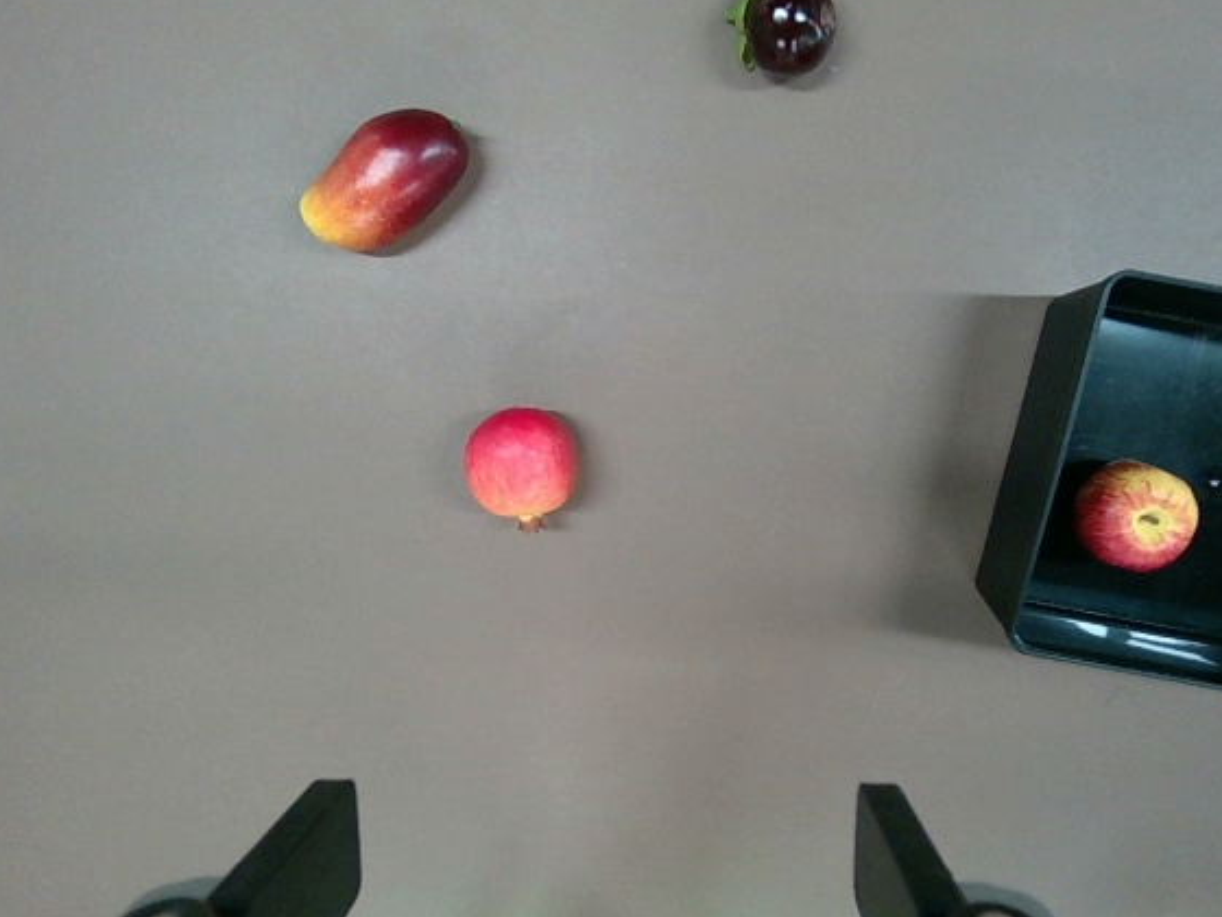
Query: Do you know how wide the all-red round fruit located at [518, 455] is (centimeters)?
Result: 7.7 centimetres
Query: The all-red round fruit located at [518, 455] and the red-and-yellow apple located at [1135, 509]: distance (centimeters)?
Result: 40.9 centimetres
